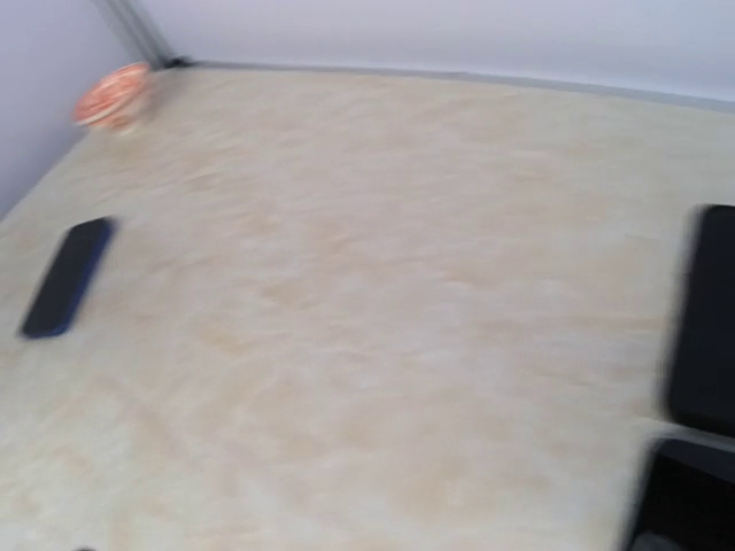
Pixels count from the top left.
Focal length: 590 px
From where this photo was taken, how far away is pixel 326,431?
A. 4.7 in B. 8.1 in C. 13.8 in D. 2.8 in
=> C.
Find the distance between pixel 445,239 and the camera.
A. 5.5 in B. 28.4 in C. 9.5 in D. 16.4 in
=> D.
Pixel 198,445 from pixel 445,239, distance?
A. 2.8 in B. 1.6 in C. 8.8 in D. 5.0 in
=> C.
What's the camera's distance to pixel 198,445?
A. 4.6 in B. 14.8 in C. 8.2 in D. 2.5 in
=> B.
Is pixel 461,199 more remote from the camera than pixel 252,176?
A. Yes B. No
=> B.
